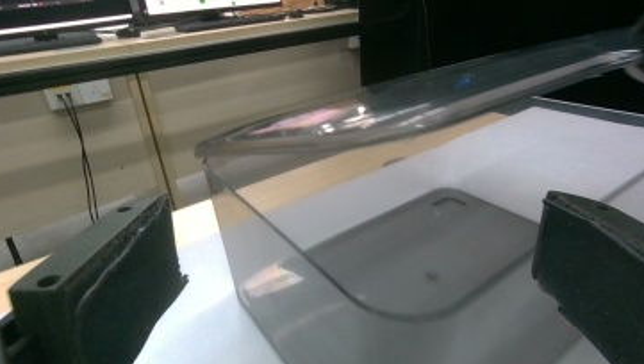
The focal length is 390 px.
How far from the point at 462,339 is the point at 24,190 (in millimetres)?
1394

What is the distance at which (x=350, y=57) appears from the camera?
174.1 cm

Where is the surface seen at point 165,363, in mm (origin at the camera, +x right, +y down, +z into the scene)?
(-88, 101, 213)

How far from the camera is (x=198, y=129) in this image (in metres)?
1.441

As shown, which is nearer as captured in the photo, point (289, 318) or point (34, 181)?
point (289, 318)

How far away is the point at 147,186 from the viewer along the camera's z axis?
1382mm

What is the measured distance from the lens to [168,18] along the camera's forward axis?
4.991ft

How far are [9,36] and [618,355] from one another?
1.731 metres

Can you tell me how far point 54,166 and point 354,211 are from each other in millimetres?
1203

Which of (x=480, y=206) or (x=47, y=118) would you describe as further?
(x=47, y=118)

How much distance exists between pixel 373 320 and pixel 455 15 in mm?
1391

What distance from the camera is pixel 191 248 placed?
1.002 ft

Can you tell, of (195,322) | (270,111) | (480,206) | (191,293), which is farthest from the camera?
(270,111)

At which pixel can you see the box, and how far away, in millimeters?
(402, 264), 275 millimeters

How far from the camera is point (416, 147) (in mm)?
338

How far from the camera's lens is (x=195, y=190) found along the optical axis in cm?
171.2

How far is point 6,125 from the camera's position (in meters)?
1.067

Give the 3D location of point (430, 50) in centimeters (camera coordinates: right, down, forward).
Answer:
(39.2, -47.3, 140.3)
